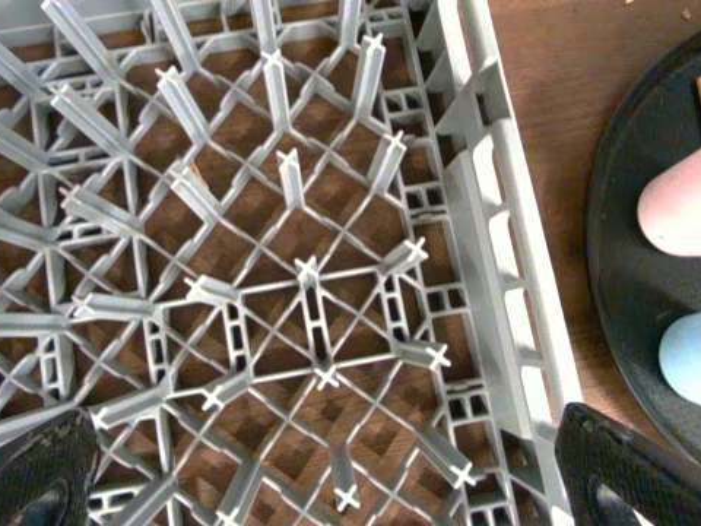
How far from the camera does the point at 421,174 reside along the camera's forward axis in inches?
12.75

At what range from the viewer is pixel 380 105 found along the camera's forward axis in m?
0.32

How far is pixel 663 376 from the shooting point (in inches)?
12.51

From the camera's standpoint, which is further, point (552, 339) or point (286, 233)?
point (286, 233)

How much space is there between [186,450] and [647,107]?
39.0 centimetres

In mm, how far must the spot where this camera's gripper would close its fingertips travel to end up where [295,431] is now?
219

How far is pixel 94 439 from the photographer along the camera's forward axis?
0.10m

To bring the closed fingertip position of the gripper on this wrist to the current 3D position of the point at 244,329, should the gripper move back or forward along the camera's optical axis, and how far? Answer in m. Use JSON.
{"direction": "forward", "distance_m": 0.198}

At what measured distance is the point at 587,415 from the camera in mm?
88

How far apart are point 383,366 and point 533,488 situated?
10.7 cm

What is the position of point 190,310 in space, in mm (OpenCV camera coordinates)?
(-103, 30, 299)

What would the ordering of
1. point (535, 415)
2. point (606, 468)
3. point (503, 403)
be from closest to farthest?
point (606, 468), point (535, 415), point (503, 403)

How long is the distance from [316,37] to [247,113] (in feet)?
0.24

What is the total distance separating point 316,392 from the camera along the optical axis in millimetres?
301

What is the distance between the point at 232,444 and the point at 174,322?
3.38 inches

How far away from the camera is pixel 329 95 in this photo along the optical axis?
1.060 feet

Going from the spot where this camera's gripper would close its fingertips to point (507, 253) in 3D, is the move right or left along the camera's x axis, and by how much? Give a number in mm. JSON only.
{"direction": "right", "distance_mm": 89}

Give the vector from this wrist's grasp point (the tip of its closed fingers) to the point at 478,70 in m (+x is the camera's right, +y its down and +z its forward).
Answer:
(0.069, -0.131, 0.146)

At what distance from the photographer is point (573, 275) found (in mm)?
327

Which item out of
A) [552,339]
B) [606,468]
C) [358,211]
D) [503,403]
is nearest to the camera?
[606,468]

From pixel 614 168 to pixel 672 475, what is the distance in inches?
12.54

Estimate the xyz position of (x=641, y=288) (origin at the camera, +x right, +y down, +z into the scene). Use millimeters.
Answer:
(196, 17, 326)

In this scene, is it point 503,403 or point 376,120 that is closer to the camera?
point 503,403

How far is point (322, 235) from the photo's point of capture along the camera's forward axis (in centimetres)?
31.4

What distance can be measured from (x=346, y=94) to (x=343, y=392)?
20.2 cm

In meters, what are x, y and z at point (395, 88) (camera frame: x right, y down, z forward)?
(0.030, -0.121, 0.330)

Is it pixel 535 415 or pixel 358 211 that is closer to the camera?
pixel 535 415
